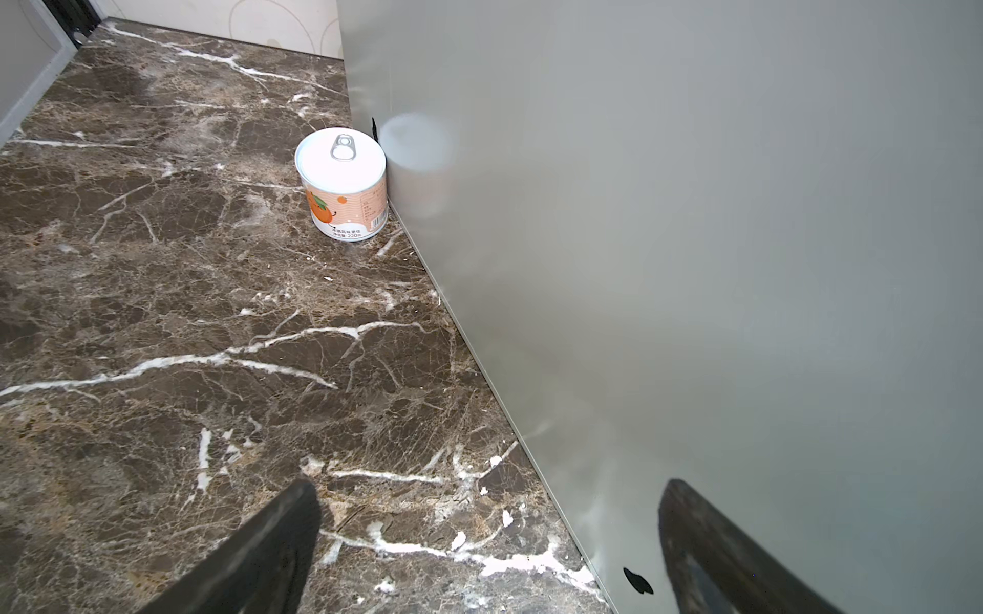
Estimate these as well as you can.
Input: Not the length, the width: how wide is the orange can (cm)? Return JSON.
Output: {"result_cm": 6.8}
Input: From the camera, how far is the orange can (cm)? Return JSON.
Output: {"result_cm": 29.8}
